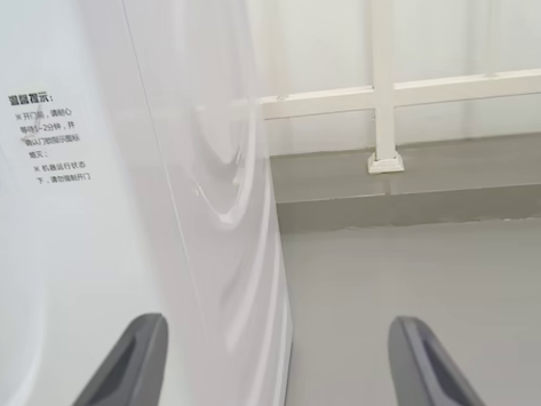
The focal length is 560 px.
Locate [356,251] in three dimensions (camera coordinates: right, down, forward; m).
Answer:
(0.170, 0.097, 1.128)

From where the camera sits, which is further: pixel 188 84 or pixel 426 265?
pixel 426 265

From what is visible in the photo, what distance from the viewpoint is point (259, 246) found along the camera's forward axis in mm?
644

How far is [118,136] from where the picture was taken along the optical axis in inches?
11.32

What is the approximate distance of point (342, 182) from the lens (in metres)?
1.273

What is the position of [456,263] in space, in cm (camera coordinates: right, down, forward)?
(34.1, 11.2, 103.3)

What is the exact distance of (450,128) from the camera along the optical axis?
4.545 ft

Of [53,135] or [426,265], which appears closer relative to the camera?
[53,135]

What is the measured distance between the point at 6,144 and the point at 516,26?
115.3 centimetres

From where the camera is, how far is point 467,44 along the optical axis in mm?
1229

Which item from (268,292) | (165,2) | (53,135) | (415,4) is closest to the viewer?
(53,135)

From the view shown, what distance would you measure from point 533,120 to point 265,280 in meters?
0.957

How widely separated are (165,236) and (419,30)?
1.040m

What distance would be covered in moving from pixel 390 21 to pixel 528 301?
0.612 meters

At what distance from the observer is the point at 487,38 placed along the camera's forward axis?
1.208m

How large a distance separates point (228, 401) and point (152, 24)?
28.2cm

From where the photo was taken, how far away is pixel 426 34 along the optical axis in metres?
1.233

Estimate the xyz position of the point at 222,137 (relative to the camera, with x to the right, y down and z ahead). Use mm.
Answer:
(-43, -56, 507)

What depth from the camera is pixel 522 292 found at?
92.4 cm

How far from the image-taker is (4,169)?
31.6cm

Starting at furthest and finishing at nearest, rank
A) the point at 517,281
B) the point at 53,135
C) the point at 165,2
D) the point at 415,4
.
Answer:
the point at 415,4
the point at 517,281
the point at 165,2
the point at 53,135

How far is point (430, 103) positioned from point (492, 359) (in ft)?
2.038
